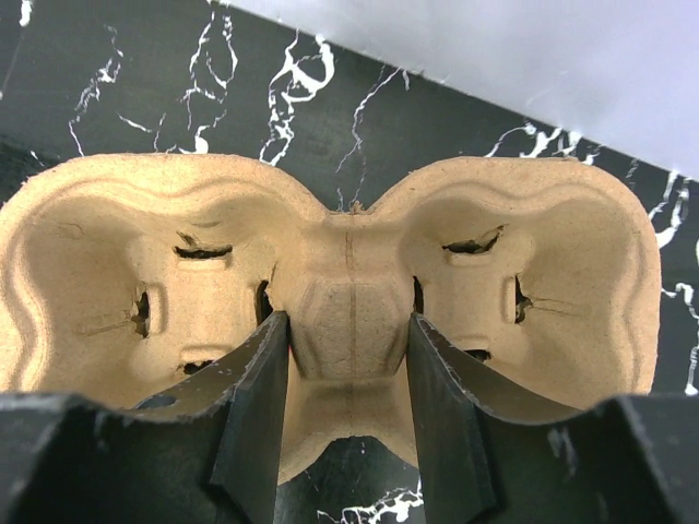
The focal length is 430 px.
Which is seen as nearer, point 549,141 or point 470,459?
point 470,459

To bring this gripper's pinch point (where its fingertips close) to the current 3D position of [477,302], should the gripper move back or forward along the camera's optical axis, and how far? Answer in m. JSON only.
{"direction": "forward", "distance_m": 0.021}

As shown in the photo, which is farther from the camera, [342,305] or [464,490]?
[342,305]

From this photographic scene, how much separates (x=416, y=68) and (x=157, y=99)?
0.13 m

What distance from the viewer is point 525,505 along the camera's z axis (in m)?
0.06

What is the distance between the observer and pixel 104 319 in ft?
0.48

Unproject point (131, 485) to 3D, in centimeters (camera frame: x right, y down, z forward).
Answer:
(-2.6, 2.5, 4.9)

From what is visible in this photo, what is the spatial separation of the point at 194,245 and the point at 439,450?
0.359 feet

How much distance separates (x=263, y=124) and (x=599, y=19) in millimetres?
155

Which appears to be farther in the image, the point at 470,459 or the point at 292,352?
the point at 292,352

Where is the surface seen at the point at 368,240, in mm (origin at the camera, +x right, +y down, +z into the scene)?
(5, -8, 134)

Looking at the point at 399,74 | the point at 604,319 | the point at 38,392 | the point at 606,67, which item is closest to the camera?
the point at 38,392

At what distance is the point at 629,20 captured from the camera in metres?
0.17

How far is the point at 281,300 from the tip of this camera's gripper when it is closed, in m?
0.03

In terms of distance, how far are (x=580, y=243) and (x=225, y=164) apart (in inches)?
4.81

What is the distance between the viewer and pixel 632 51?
185mm

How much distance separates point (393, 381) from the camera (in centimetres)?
14.3

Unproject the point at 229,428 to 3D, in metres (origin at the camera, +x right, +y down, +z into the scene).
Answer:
(-0.022, 0.028, 0.074)

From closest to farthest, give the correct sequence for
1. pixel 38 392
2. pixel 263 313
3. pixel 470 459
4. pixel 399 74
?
pixel 470 459 < pixel 38 392 < pixel 263 313 < pixel 399 74

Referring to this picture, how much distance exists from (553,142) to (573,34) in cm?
6.5

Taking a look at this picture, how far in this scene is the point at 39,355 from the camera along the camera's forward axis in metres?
0.13

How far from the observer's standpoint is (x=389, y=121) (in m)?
0.22

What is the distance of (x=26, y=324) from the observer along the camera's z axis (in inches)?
4.88

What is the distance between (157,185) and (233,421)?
0.250 feet

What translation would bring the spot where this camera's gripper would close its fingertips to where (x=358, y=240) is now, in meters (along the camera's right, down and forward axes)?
(0.003, -0.027, -0.016)

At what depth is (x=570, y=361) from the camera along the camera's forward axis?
158mm

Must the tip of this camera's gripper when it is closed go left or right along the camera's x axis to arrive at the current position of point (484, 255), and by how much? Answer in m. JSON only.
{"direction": "right", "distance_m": 0.053}
